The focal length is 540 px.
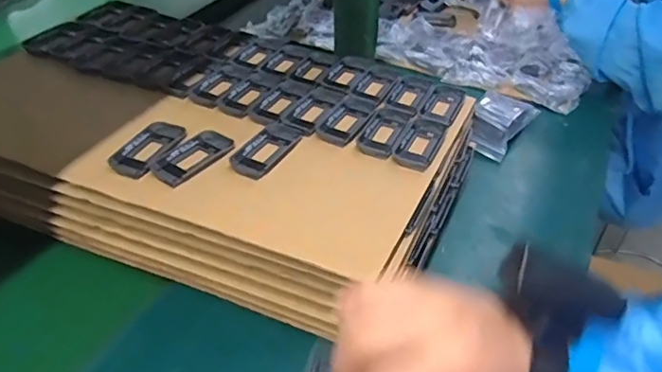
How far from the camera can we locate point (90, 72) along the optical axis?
2.064 ft

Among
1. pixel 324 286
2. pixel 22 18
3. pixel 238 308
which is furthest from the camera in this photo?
pixel 22 18

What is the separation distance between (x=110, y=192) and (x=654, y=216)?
0.897 meters

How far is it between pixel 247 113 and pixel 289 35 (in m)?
0.343

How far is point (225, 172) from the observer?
49.9 centimetres

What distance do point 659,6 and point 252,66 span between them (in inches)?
21.17

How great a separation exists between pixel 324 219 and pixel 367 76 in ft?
0.772

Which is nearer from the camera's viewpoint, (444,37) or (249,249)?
(249,249)

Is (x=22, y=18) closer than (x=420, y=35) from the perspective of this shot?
No

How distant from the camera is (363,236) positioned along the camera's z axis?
1.437 feet

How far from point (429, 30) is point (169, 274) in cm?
59.2

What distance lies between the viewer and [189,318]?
485 mm

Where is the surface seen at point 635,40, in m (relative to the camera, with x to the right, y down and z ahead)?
(0.405, -0.194, 0.687)

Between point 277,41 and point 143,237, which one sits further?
point 277,41

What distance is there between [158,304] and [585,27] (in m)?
0.639

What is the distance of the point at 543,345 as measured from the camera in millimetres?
295

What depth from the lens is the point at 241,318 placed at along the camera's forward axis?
479 millimetres

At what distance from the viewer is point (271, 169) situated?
0.505m

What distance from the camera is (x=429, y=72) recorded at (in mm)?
797

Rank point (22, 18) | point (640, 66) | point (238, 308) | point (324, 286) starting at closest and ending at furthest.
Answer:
point (324, 286)
point (238, 308)
point (640, 66)
point (22, 18)

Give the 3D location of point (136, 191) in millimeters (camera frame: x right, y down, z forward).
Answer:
(-165, 6, 485)

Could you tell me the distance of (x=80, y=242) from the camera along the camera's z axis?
1.757 feet

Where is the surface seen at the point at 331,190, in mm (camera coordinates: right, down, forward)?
(2, 5, 481)
